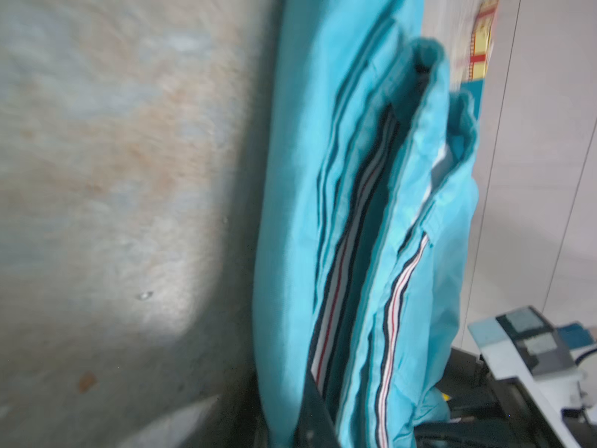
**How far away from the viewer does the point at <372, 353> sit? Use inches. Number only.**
4.5

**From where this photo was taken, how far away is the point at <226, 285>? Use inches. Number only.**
2.8

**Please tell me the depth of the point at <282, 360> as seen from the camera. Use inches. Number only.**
2.6

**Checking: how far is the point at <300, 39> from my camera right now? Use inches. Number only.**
2.4

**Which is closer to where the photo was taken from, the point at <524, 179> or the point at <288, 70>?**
point at <288, 70>

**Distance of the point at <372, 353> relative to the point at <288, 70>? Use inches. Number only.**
4.3

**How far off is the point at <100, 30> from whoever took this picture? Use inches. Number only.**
1.6

